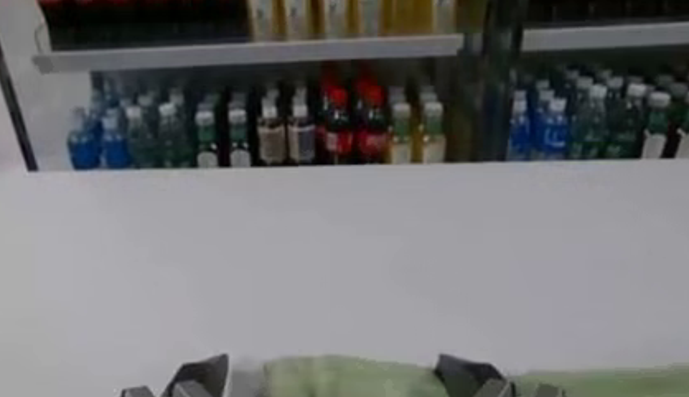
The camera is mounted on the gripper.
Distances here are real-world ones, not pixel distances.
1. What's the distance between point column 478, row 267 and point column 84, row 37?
Estimated: 1.086 m.
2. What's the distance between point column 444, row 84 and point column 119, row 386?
Estimated: 1.127 m.
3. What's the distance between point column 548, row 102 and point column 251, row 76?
Estimated: 0.691 m.
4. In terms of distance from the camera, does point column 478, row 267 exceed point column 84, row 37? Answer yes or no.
no
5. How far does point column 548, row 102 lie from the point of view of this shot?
It's about 1.235 m away.
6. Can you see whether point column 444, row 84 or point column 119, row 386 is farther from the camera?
Point column 444, row 84 is more distant.
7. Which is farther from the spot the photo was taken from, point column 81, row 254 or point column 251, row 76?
I think point column 251, row 76.
